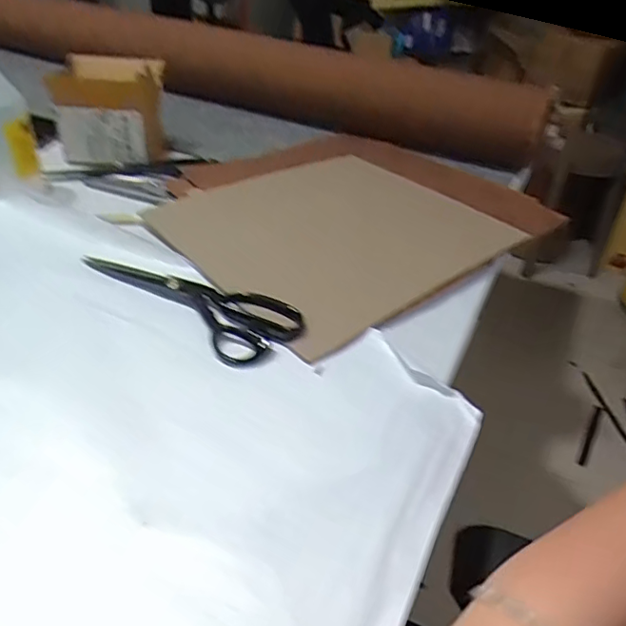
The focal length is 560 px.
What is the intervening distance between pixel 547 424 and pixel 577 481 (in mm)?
225

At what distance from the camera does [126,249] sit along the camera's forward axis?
24.10 inches

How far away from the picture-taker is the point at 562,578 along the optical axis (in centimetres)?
29.2

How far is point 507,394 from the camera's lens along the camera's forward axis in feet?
5.136

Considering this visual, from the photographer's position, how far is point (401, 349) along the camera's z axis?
515mm

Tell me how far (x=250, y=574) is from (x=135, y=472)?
0.112 metres

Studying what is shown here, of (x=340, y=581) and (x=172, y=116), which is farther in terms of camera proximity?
(x=172, y=116)

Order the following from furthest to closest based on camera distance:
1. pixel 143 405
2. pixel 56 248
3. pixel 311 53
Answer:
pixel 311 53, pixel 56 248, pixel 143 405

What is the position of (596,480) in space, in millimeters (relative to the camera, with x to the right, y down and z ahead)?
(660, 392, 1305)

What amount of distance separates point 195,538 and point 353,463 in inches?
4.89

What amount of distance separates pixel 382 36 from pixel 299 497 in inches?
79.62

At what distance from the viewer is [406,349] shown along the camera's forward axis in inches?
20.29

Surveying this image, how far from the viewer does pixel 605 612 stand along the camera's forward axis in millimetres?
279

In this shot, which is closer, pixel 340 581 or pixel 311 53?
pixel 340 581

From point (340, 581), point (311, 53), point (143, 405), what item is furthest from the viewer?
point (311, 53)

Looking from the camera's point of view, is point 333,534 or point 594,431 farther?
point 594,431

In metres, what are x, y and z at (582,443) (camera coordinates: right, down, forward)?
(0.661, 0.321, 1.372)

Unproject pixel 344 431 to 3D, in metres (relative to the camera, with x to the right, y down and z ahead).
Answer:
(0.025, 0.093, 0.439)

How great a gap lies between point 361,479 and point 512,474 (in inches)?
41.03

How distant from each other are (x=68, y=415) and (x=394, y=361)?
27.3 cm

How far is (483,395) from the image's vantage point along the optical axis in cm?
156.7

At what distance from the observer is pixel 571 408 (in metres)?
1.560

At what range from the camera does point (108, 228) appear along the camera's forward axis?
627mm
